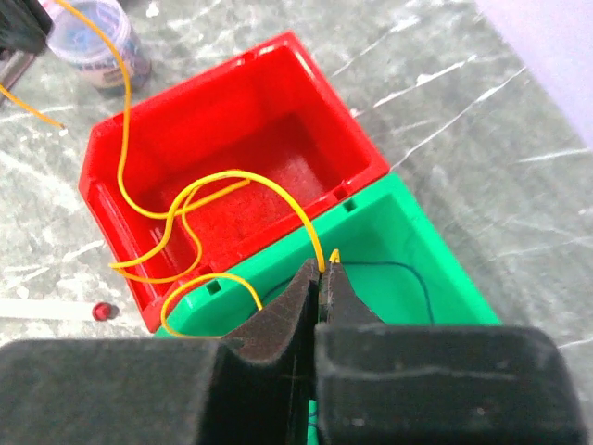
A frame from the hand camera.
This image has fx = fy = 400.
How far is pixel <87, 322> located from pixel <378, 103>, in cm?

about 28.2 cm

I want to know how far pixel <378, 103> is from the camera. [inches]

about 13.4 in

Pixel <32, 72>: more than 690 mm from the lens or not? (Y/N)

N

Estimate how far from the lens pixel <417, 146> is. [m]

about 0.327 m

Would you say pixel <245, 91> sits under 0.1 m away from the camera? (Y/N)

N

